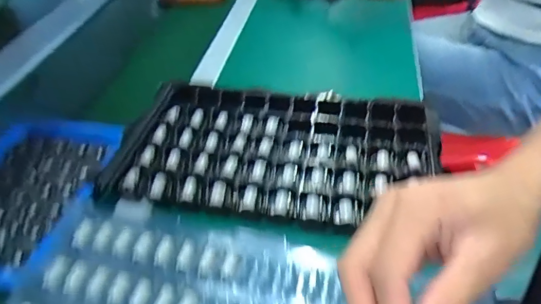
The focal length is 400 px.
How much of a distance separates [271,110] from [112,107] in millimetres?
639

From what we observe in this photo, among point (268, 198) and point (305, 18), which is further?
point (305, 18)

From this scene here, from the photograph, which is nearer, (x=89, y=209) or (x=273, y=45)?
(x=89, y=209)

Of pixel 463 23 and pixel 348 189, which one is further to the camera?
pixel 463 23

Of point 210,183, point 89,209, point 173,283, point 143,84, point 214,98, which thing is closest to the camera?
point 173,283

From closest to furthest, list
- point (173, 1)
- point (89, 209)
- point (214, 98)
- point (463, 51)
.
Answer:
1. point (89, 209)
2. point (214, 98)
3. point (463, 51)
4. point (173, 1)

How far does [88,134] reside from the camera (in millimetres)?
513

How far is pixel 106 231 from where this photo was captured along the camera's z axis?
1.179 ft

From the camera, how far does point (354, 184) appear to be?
0.41 m

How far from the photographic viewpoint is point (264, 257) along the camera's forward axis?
345mm

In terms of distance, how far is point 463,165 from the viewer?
0.91m

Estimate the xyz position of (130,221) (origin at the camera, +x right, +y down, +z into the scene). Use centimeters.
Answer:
(-13.1, 6.5, 37.8)

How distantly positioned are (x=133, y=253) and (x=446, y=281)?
0.25 m

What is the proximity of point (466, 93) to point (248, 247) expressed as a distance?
23.64 inches

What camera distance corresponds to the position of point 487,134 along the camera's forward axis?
31.90 inches

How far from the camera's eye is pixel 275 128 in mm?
472

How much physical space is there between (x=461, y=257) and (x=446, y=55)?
62.8 centimetres

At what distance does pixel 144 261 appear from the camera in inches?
13.26

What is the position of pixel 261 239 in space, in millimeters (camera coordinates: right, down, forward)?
(-8, 79, 363)

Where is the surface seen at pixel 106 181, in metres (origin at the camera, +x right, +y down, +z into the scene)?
(-0.176, 0.031, 0.432)

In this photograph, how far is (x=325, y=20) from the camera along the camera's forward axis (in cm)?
82.4

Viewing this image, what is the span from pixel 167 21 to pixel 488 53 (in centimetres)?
65.7

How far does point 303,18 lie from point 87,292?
25.49 inches
